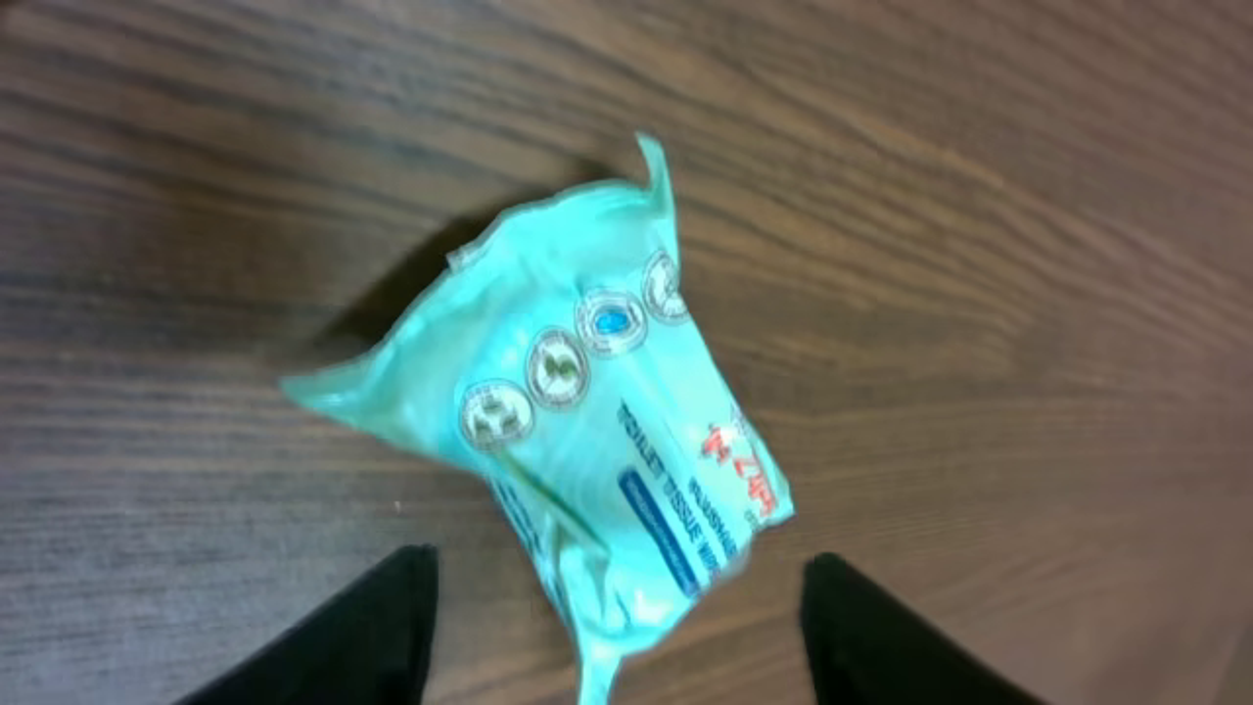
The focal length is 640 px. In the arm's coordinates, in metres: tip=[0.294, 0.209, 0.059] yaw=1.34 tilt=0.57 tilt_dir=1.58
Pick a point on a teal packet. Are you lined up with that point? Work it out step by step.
Teal packet: at (537, 378)
Where the gripper would land: (544, 503)
Error right in the picture: about 0.002 m
Error up in the picture: about 0.022 m
Picture right, in the arm's axes = (cos(yaw), sin(yaw)) = (cos(1.34), sin(1.34)) = (0.229, 0.973)
Picture up, in the arm's axes = (-sin(yaw), cos(yaw)) = (-0.973, 0.229)
Move = error right * picture right + error up * picture up = 0.002 * (0.229, 0.973) + 0.022 * (-0.973, 0.229) = (-0.021, 0.007) m
Target = tip + move = (0.294, 0.209) + (-0.021, 0.007) = (0.273, 0.216) m
Distance to move = sqrt((-0.021)^2 + 0.007^2) = 0.022 m
Lined up (within 0.02 m)? 0.022 >= 0.02, so no
